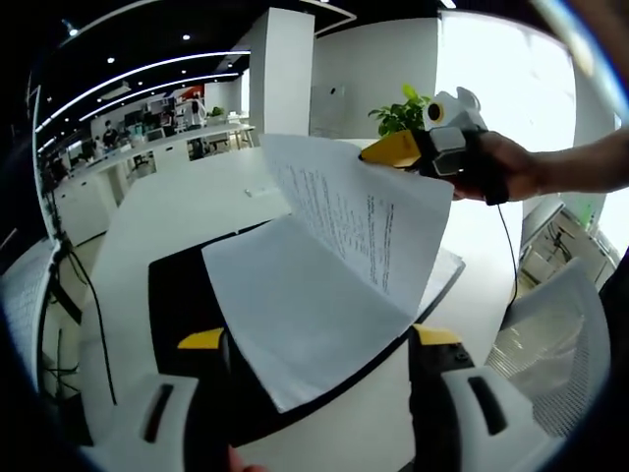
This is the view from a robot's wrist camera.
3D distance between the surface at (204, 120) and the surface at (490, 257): 16ft
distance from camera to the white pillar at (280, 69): 7ft
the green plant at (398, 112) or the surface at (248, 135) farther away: the surface at (248, 135)
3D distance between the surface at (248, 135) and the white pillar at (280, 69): 3ft
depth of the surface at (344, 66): 8ft
